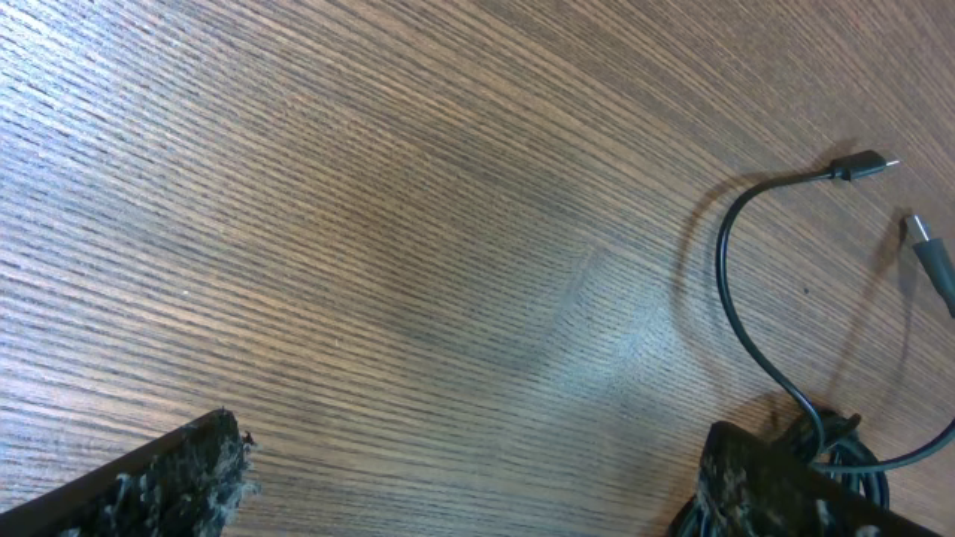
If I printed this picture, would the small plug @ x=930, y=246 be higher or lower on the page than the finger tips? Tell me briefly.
The small plug @ x=930, y=246 is higher in the picture.
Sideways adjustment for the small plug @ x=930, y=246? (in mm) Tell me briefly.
Looks like 208 mm right.
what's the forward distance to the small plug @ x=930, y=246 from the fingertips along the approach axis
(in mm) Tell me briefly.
Roughly 132 mm ahead of the tips.
